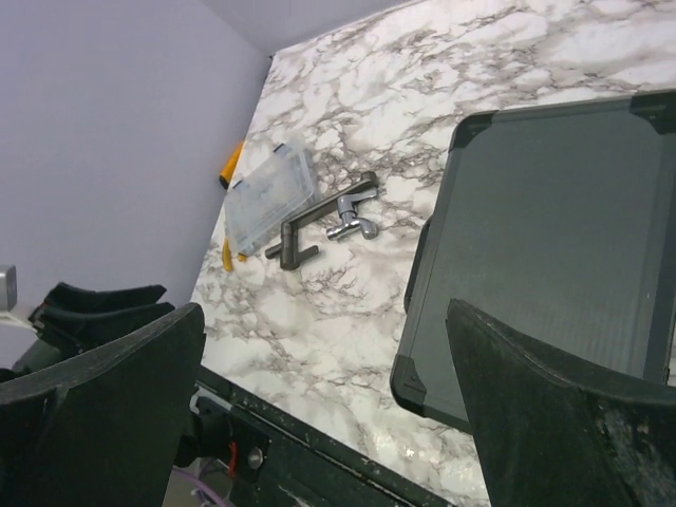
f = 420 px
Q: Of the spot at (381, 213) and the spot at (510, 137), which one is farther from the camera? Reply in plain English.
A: Between the spot at (510, 137) and the spot at (381, 213), the more distant from the lens is the spot at (381, 213).
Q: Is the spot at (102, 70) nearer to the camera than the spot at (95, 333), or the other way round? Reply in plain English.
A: Of the spot at (95, 333) and the spot at (102, 70), the shallower in depth is the spot at (95, 333).
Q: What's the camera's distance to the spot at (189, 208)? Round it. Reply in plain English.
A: Seen from the camera, the spot at (189, 208) lies at a depth of 89 centimetres.
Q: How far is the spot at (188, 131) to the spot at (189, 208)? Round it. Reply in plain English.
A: Measured point to point, the spot at (188, 131) and the spot at (189, 208) are 16 centimetres apart.
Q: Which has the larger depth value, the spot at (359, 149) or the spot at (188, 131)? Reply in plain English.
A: Of the pair the spot at (359, 149) and the spot at (188, 131), the one farther out is the spot at (188, 131).
